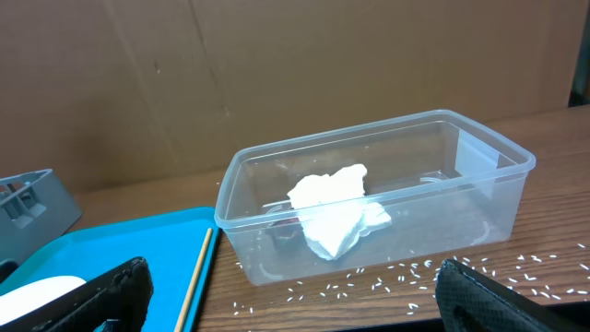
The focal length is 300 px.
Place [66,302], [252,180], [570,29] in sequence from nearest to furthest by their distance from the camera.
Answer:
[66,302] → [252,180] → [570,29]

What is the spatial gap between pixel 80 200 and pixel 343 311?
64.5 cm

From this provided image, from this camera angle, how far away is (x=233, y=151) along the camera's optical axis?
64.4 centimetres

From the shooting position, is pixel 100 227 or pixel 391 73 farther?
pixel 391 73

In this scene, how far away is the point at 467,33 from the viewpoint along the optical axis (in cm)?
52.9

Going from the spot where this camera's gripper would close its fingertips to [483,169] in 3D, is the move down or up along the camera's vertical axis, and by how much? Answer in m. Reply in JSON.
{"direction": "up", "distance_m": 0.030}

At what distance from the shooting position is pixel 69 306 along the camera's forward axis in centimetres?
6.3

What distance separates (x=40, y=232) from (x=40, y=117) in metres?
0.269

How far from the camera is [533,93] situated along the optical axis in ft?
1.890

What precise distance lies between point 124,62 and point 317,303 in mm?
545

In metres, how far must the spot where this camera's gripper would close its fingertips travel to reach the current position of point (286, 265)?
0.237

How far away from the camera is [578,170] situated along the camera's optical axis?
40.4 centimetres

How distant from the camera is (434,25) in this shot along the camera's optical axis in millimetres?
524

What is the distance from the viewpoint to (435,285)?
29.0cm

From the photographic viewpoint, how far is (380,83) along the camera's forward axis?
1.877ft

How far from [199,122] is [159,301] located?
0.368m

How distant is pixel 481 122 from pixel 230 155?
526 mm

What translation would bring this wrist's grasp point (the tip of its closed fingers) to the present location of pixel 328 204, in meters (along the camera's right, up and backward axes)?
(0.034, -0.002, -0.183)

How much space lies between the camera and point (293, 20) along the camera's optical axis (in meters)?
0.524

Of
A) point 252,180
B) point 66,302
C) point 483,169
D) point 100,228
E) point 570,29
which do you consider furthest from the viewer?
point 570,29

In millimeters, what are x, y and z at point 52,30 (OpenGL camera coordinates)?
(-437, 243, -538)

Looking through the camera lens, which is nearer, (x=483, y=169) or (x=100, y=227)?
(x=483, y=169)

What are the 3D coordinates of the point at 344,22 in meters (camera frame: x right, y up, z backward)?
(0.092, 0.250, -0.524)

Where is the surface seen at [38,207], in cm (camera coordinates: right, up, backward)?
(-43.2, -7.2, -50.4)

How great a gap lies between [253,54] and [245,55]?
0.015 meters

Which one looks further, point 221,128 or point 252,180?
point 221,128

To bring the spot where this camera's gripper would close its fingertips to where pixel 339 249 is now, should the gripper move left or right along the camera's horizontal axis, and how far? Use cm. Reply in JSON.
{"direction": "right", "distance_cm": 4.9}
